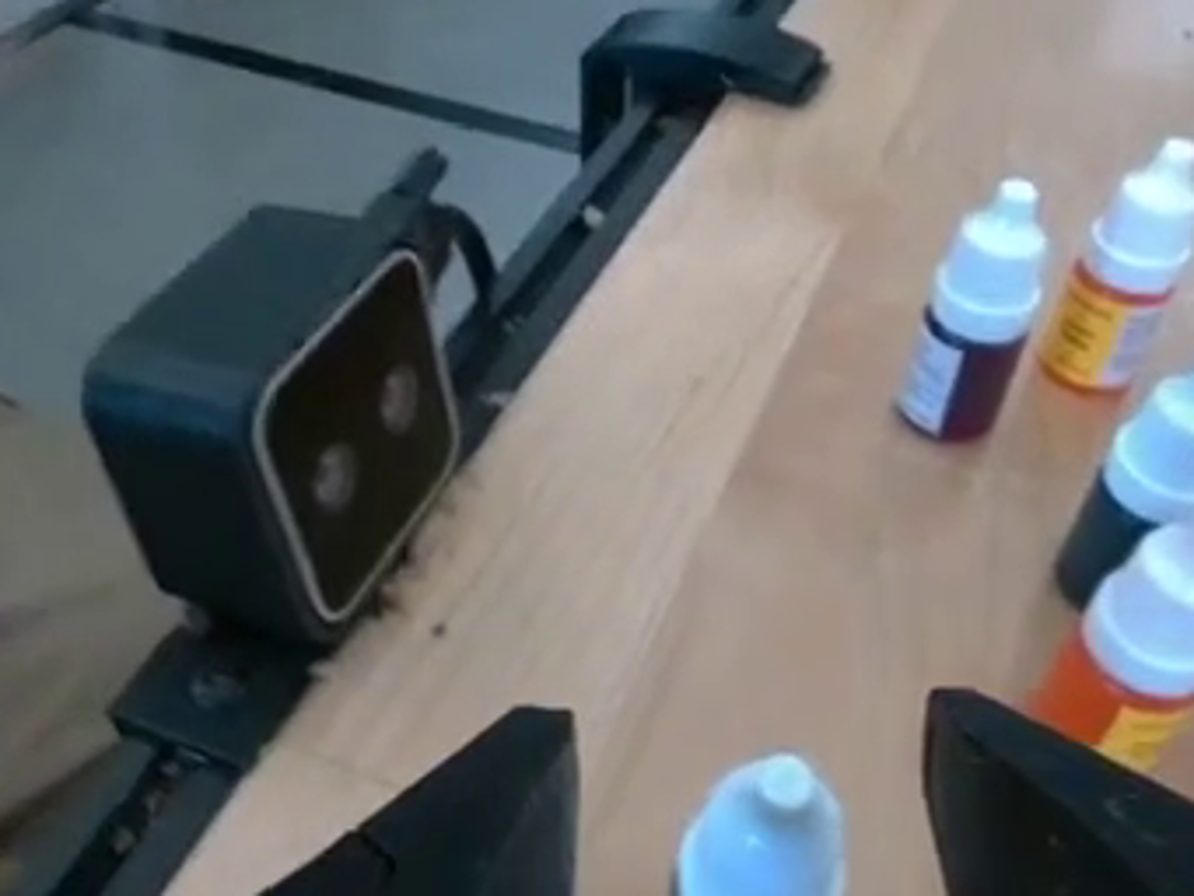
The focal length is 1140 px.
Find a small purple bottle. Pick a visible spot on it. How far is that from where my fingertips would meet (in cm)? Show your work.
Where the fingertips would meet: pixel (756, 730), depth ≈ 10.9 cm
Small purple bottle: pixel (985, 299), depth ≈ 18.9 cm
Forward = object depth - fingertip depth = 18.9 - 10.9 = 8.0 cm
Right of the fingertips ≈ 4.6 cm
Down from the fingertips ≈ -5.8 cm
Distance = sqrt(forward^2 + right^2 + down^2) = sqrt(8.0^2 + 4.6^2 + (-5.8)^2) = 10.9 cm
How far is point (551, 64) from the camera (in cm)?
201.2
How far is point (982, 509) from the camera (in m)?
0.20
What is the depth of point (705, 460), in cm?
20.5
